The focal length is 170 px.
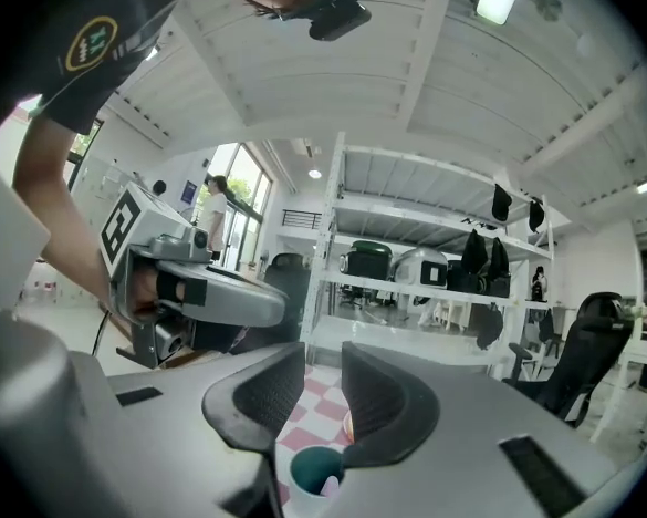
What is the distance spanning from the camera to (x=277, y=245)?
6.523 meters

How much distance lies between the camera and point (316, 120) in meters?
1.588

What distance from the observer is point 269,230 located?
6000 mm

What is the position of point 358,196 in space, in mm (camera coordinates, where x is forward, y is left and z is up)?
(1562, -346, 619)

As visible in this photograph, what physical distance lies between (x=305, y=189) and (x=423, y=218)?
240.29 inches

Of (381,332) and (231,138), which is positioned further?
(231,138)

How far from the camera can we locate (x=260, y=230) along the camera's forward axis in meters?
5.833

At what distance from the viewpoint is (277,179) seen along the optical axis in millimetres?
5900

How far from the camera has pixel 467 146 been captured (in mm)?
1362

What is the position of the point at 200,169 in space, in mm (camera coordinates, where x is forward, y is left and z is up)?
(2768, 2539, 1821)

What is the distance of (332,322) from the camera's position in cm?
128.2

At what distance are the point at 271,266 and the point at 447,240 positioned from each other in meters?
1.542

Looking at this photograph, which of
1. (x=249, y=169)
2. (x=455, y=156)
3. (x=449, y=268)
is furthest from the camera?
(x=249, y=169)

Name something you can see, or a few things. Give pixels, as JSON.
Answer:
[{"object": "pale pink straw", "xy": [329, 486]}, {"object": "cup", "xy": [312, 472]}]

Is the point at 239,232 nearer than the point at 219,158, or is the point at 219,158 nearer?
the point at 219,158

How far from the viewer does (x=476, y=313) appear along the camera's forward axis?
2.793m

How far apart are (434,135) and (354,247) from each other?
174.9 cm

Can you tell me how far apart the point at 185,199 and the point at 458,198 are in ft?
13.730
